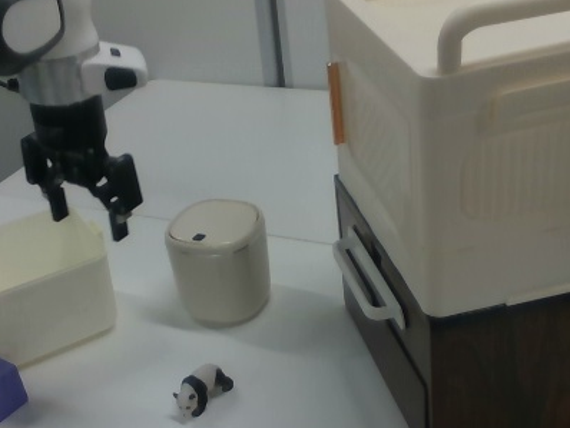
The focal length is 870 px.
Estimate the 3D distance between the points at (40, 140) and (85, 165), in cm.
5.2
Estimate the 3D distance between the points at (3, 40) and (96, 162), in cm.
19.6
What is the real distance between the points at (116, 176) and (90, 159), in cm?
3.6
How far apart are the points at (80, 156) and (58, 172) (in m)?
0.041
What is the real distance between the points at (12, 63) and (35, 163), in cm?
21.9
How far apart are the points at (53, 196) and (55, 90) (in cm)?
17.0
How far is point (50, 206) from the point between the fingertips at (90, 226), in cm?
5.3
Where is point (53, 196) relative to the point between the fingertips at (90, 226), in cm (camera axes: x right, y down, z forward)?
-4.3, -3.5, -0.2
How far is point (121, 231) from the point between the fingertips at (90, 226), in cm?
5.6
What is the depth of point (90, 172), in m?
0.934
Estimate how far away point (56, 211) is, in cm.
101.2
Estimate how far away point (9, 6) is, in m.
0.744
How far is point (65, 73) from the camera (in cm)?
85.4
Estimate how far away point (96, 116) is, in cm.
90.8
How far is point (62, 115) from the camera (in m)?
0.883
